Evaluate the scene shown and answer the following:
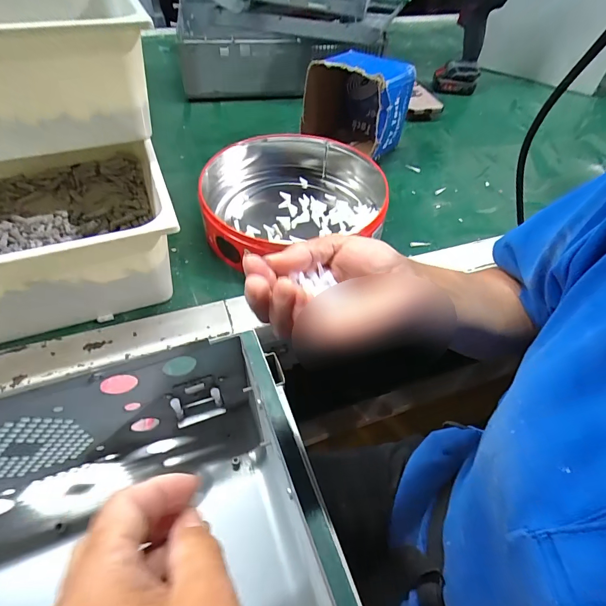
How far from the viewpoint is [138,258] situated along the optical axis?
34.9 centimetres

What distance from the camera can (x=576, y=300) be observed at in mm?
221

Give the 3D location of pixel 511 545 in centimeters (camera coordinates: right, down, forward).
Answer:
(10.7, 12.4, 18.9)

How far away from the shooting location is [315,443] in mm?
934

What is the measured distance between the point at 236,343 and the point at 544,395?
18.5 cm

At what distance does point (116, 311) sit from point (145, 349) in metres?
0.065

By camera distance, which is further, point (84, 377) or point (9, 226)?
point (9, 226)

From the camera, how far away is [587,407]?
0.580 ft

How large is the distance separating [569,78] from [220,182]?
17.11 inches

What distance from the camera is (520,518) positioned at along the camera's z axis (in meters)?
0.188

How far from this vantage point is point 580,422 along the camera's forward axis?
6.99 inches

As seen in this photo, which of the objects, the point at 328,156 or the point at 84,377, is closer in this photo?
the point at 84,377

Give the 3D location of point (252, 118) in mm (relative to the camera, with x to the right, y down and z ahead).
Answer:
(-97, -353, 710)

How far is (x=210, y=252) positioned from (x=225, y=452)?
267mm

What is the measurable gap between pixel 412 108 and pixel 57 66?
594mm

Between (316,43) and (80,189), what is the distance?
49.3cm

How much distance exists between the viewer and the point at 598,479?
0.165 m

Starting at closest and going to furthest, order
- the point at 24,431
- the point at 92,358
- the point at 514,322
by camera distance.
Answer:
the point at 24,431 → the point at 514,322 → the point at 92,358

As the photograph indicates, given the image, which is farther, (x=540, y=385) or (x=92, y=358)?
(x=92, y=358)

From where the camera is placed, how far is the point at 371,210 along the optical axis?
535 millimetres

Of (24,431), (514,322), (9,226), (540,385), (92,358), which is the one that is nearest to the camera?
(540,385)

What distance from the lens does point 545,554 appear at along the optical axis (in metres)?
0.172

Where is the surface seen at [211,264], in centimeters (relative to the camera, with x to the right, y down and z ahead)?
(-11.5, -4.9, 46.7)
